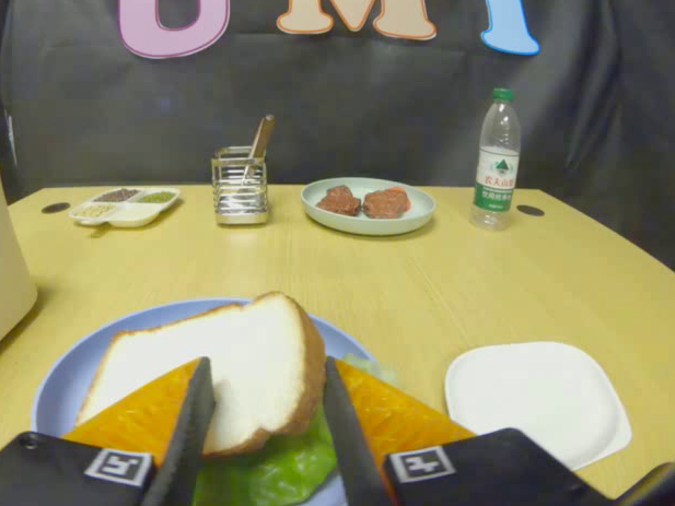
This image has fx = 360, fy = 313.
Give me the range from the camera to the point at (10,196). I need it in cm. 62.4 centimetres
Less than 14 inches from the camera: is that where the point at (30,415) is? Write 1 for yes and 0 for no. 1
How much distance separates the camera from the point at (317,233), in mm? 473 millimetres
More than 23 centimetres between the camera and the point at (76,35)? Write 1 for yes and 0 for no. 1
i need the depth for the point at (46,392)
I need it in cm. 13.6 centimetres
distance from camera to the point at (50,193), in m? 0.588 metres
